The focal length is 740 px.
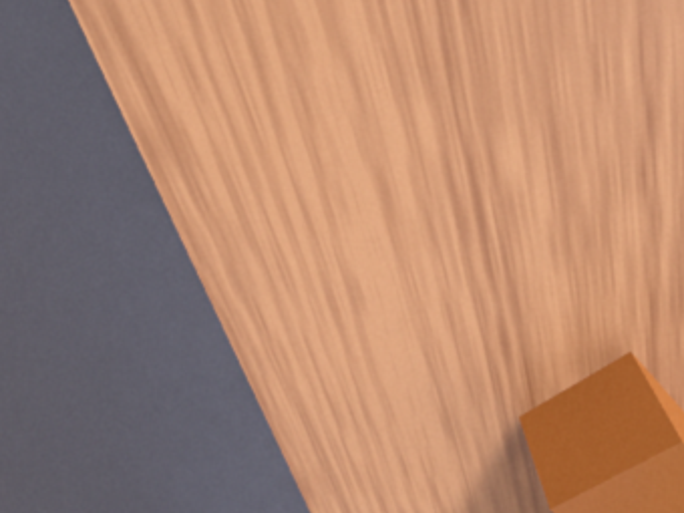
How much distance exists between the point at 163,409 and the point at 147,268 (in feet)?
0.183

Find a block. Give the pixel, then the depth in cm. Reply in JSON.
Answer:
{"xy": [652, 491], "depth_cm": 21.3}

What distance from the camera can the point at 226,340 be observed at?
8.95 inches

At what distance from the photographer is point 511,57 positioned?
185 mm

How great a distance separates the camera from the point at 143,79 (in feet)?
0.600

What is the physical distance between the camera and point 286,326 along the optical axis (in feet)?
0.738

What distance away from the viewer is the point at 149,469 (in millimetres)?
257

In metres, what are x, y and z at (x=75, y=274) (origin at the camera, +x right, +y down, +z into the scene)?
(-0.078, 0.005, 0.212)

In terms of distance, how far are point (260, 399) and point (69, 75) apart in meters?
0.116

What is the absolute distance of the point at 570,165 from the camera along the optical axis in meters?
0.201

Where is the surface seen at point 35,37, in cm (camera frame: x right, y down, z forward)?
(-7.4, -5.2, 17.7)

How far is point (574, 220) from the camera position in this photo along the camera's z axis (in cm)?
21.0

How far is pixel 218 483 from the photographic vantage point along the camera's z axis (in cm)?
26.2
